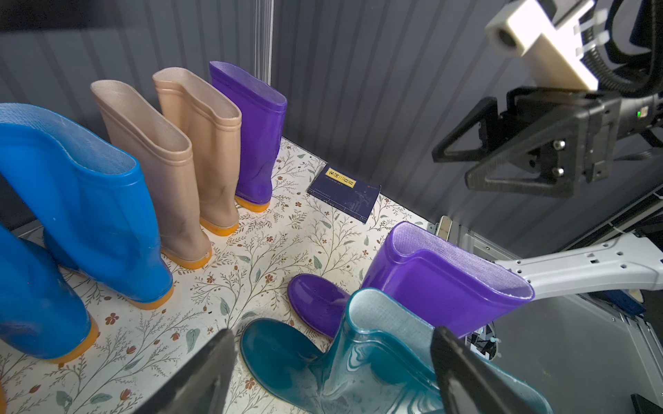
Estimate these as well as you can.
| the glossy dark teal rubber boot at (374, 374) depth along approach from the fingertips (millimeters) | 54 |
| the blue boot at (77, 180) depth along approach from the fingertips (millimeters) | 151 |
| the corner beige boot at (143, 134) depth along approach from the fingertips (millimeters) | 203 |
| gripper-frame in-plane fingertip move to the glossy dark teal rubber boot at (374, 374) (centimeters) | 3.7 right, then 12.1 down |
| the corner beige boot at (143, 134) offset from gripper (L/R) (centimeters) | 20.9 left |
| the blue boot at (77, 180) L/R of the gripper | left |
